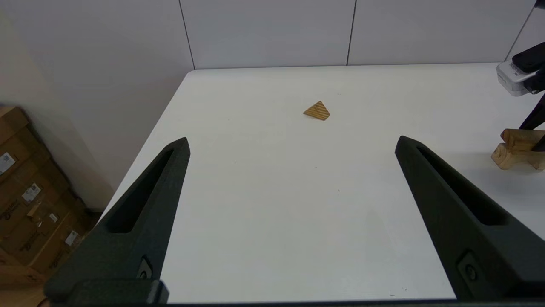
range to point <465, 51> - 690 mm
distance from point <469, 138> to point <152, 106> - 789 mm
point <280, 188> range from camera - 393 mm
point <152, 106> camera distance - 812 mm
point <70, 221> distance from viewpoint - 1131 mm
